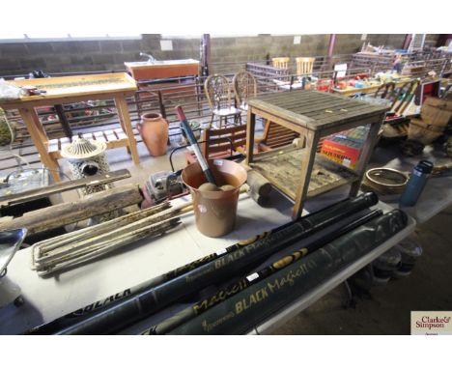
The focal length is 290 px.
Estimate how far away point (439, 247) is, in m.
2.216
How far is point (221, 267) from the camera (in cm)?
110.1
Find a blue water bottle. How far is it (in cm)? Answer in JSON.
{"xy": [416, 184], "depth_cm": 144.8}
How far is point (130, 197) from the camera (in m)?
1.523
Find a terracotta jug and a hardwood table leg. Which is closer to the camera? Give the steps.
Terracotta jug: at (154, 133), depth ≈ 325.4 cm
Hardwood table leg: at (305, 172), depth ≈ 124.2 cm
Compare the depths: 124.2 < 325.4
Closer to the camera: hardwood table leg
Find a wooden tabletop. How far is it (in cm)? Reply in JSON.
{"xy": [314, 108], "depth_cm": 129.2}
